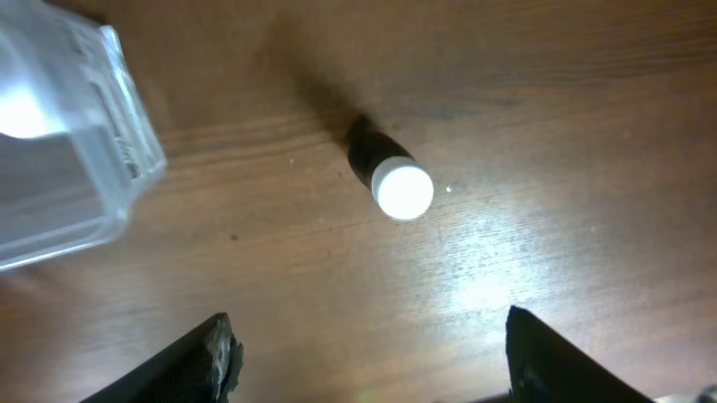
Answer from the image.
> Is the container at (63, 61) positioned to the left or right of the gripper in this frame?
left
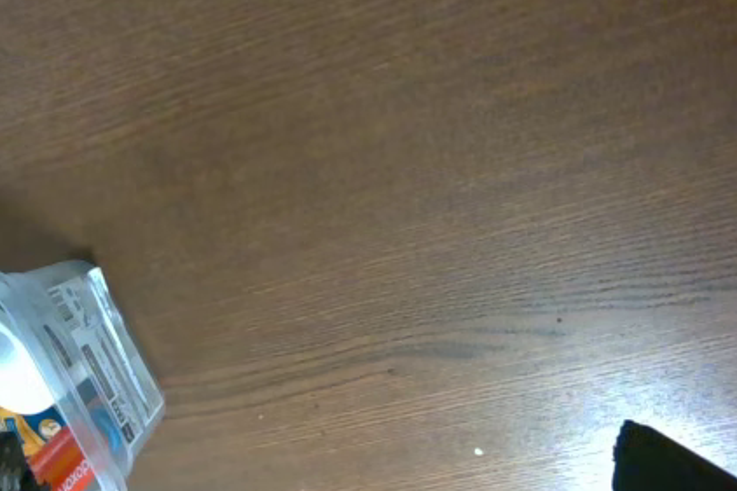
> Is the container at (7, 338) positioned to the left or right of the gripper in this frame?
left
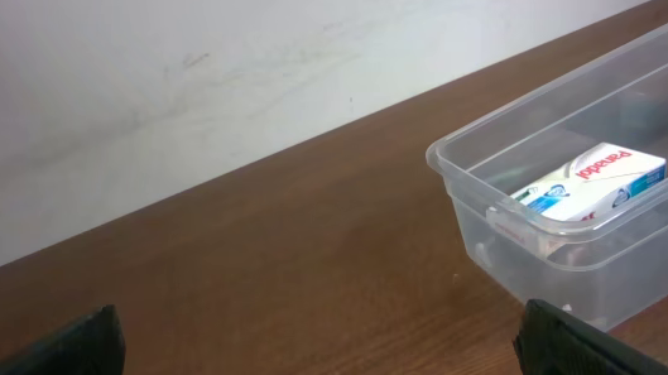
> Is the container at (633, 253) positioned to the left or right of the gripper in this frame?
right
